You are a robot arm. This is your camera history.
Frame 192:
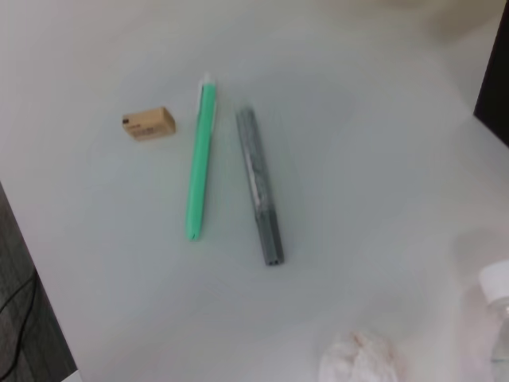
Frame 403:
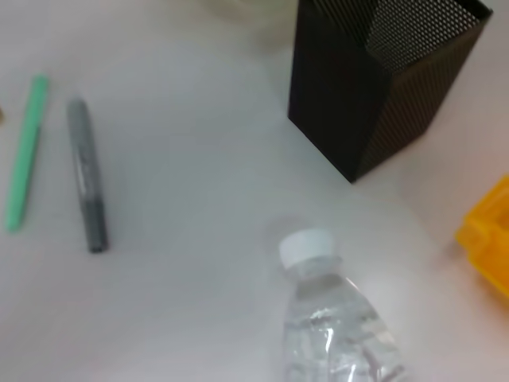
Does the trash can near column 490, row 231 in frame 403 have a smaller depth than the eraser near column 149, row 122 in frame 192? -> yes
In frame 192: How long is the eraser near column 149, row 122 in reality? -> 36 mm
